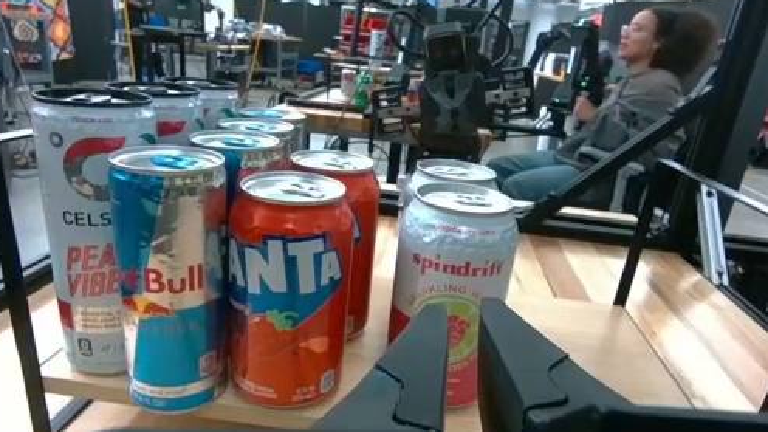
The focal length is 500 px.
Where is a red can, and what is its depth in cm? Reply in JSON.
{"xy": [290, 212], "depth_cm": 24.7}
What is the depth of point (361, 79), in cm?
205.3
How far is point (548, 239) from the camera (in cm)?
74.5
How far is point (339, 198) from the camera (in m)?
0.265
